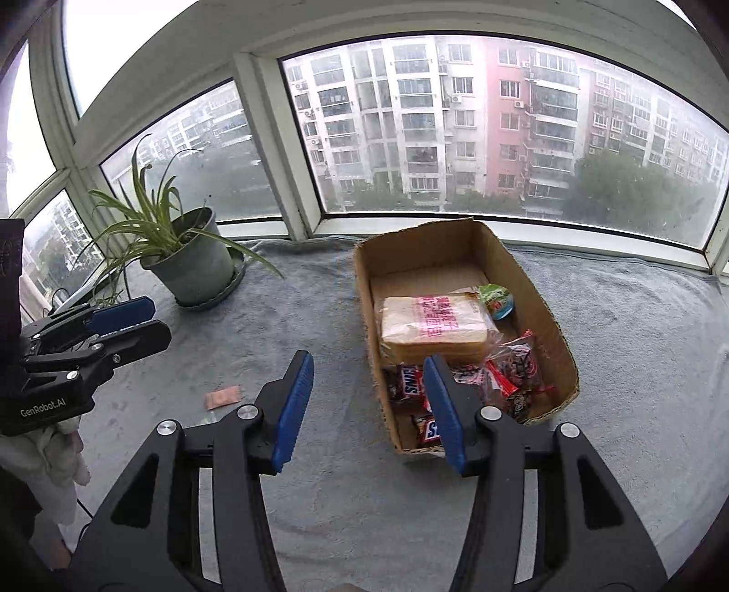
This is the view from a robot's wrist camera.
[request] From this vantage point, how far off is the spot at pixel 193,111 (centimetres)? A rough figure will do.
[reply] Approximately 36cm.
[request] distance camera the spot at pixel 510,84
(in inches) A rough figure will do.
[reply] Approximately 10in.
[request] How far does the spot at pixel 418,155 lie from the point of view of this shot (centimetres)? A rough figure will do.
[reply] Approximately 37cm.
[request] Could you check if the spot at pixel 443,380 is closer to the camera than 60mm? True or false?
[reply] False.
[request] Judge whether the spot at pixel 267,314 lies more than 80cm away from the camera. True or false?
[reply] False.
